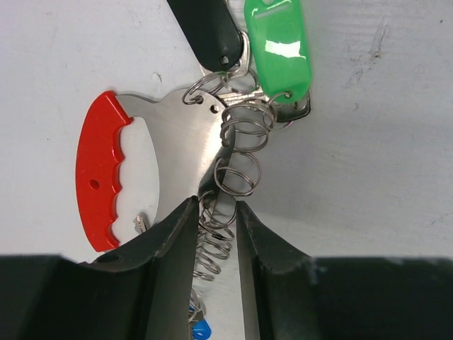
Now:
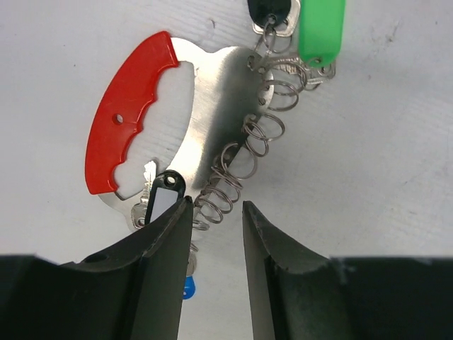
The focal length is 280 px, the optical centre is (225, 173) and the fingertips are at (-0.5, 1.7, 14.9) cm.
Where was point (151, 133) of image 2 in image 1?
[130, 191]
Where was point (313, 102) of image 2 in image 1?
[292, 140]
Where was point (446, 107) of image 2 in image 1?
out of view
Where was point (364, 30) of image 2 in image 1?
[338, 50]
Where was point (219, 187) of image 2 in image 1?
[210, 239]
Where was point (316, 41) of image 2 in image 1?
[279, 73]
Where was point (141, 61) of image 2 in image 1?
[96, 124]
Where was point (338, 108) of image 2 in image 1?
[324, 144]
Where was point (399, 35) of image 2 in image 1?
[388, 48]
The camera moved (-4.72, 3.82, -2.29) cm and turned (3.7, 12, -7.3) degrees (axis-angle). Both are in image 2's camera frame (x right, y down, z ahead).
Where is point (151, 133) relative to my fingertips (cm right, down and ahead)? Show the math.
Same point in image 1: (130, 191)
Lens distortion: small
Without the rotation = (130, 191) rotated by (-3.7, -12, 7.3) degrees = (55, 194)
Disparity in x = 55 - 151 = -96 px
Pixels from centre = 55 - 225 = -170 px
Depth = (focal length * move right - pixels from centre * move ahead) / disparity = (280 * (-4.72) - (-170) * (-2.29)) / (-96) = (-1321.6 - 389.3) / (-96) = -1710.9 / (-96) = 17.8 cm
Right of the camera = (x - centre x) * depth / focal length = (151 - 225) * 17.8 / 280 = -4.7 cm
Down from the camera = (y - centre y) * depth / focal length = (133 - 173) * 17.8 / 280 = -2.5 cm
From the fingertips = (right, down, depth) - fingertips = (-4.7, -2.5, 17.8) - (-0.5, 1.7, 14.9) = (-4.2, -4.2, 2.9) cm
Between the fingers? no
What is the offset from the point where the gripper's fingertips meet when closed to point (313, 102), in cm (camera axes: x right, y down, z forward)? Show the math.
Same point in image 1: (292, 140)
Lens distortion: small
Without the rotation = (292, 140) rotated by (-3.7, -12, 7.3) degrees = (234, 164)
Disparity in x = 234 - 313 = -79 px
Pixels from centre = 234 - 225 = 9 px
Depth = (focal length * move right - pixels from centre * move ahead) / disparity = (280 * (-4.72) - 9 * (-2.29)) / (-79) = (-1321.6 - (-20.61)) / (-79) = -1300.99 / (-79) = 16.5 cm
Right of the camera = (x - centre x) * depth / focal length = (313 - 225) * 16.5 / 280 = 5.2 cm
Down from the camera = (y - centre y) * depth / focal length = (102 - 173) * 16.5 / 280 = -4.2 cm
From the fingertips = (right, down, depth) - fingertips = (5.2, -4.2, 16.5) - (-0.5, 1.7, 14.9) = (5.7, -5.9, 1.6) cm
Between the fingers? no
